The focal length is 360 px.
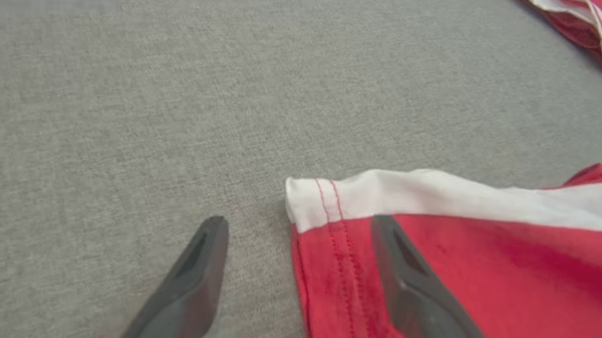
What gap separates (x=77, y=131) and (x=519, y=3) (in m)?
0.376

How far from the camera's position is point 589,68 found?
298mm

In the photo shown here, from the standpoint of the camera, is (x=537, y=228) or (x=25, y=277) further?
(x=537, y=228)

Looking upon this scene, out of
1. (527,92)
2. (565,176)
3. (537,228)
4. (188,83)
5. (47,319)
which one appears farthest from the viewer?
(527,92)

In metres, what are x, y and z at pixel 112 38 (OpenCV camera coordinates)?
(-0.086, -0.060, 0.170)

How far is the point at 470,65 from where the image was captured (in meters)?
0.238

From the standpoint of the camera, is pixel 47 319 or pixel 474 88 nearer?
pixel 47 319

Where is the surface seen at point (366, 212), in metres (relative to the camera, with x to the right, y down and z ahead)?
(0.024, 0.016, 0.132)

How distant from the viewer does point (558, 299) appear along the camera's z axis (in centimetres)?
12.9

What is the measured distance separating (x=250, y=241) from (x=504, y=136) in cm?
16.3

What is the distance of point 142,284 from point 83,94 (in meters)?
0.084

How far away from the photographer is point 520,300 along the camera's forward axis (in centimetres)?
12.7

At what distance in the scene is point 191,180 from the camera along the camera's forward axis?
0.136 m

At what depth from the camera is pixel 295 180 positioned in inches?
5.28

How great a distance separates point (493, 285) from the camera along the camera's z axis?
0.128m

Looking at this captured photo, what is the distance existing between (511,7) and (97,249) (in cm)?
36.9

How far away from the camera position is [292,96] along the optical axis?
17.6 centimetres
